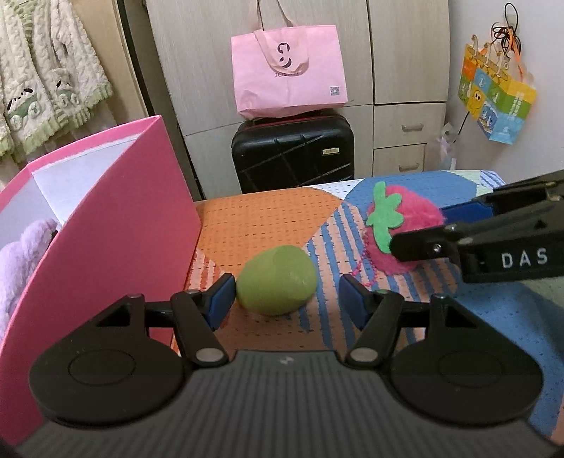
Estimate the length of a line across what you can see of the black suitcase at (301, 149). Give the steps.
Actual span ≈ 34.6 cm
Opposite edges: (233, 158), (353, 143)
Span in pixels = sqrt((353 - 233)^2 + (158 - 143)^2) = 121 px
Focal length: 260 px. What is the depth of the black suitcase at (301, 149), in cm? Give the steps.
Distance = focal length * actual span / span in pixels = 260 * 34.6 / 121 = 74.3 cm
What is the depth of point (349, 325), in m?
0.151
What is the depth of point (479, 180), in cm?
24.3
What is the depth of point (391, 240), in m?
0.153
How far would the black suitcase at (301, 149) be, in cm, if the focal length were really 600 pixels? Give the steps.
Distance = focal length * actual span / span in pixels = 600 * 34.6 / 121 = 171.6 cm
